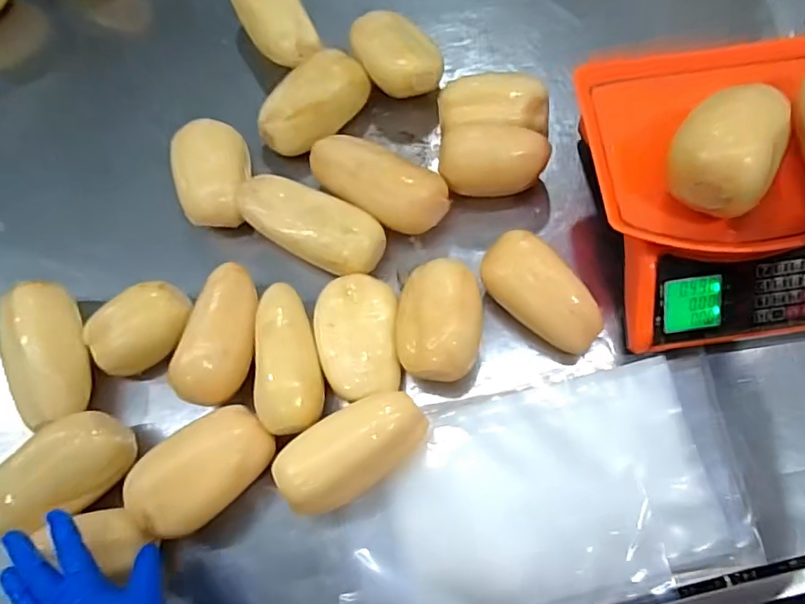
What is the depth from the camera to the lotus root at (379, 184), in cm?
62.0
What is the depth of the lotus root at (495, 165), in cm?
61.3
